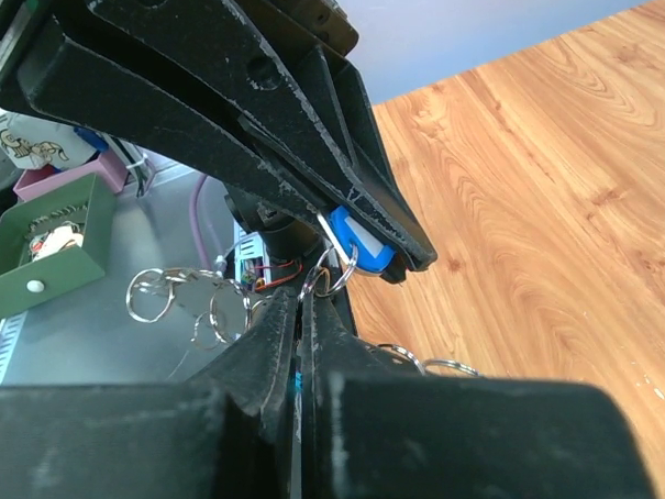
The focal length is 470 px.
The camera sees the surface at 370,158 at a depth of 167 mm.
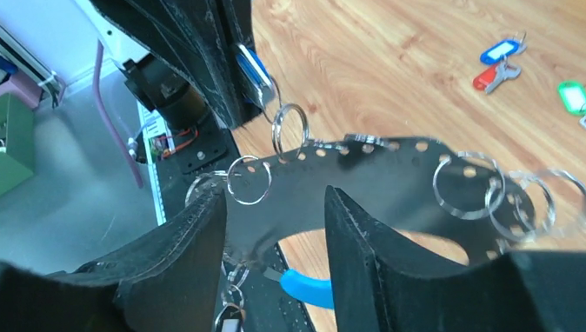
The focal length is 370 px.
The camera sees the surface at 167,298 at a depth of 72 mm.
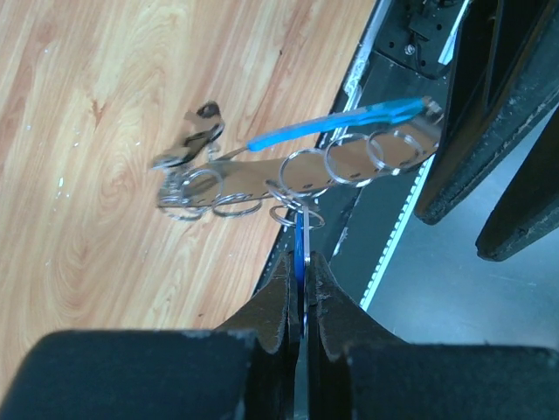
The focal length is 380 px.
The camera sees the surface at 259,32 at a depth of 368 mm.
